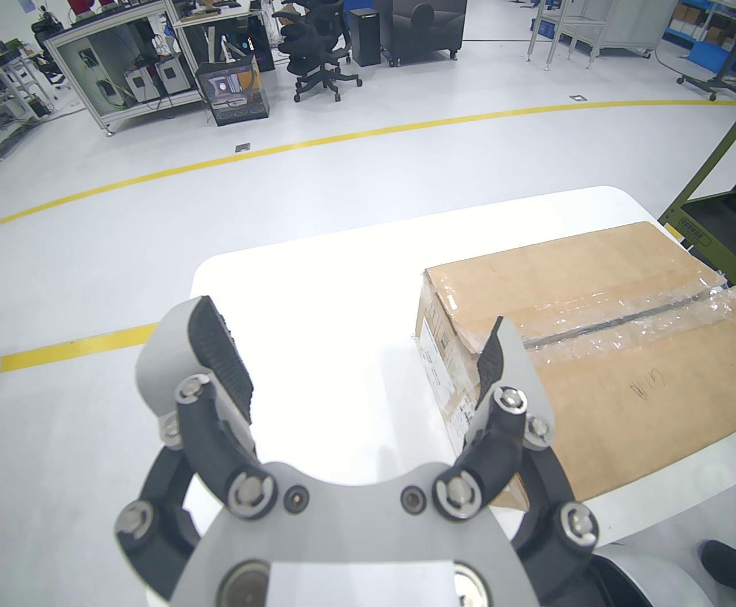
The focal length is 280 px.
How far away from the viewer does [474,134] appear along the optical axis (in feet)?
6.67

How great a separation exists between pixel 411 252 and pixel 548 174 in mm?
1792

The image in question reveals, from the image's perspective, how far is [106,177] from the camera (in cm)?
206.0

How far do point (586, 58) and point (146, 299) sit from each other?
16.838 feet

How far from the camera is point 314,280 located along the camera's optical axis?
1.750ft

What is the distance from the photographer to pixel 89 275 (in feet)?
4.84

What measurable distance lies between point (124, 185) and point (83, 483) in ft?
6.65

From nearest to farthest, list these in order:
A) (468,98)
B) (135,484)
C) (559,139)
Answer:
(135,484)
(559,139)
(468,98)

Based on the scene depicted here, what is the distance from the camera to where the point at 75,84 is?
6.967ft

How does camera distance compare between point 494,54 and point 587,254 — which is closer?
point 587,254

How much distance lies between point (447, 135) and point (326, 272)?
2088mm

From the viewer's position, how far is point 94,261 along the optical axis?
60.37 inches

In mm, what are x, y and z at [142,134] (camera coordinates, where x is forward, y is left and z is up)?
(2435, 2033, 1627)

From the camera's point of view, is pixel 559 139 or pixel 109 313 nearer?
pixel 109 313

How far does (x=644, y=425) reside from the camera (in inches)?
8.32

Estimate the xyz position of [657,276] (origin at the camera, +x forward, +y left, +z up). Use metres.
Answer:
(0.285, -0.338, 0.034)

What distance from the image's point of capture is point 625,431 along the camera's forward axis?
0.21 m
